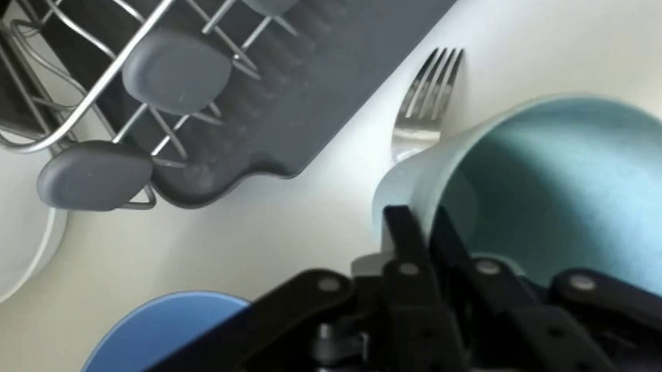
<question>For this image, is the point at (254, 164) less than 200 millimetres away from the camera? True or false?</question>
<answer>false</answer>
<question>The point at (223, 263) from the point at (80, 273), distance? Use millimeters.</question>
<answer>130 millimetres</answer>
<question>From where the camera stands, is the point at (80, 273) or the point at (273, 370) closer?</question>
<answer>the point at (273, 370)</answer>
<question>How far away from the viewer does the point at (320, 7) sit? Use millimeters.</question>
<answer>325 millimetres</answer>
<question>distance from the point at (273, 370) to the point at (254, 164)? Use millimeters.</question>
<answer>240 millimetres</answer>
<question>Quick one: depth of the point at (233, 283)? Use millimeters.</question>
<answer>346 millimetres</answer>
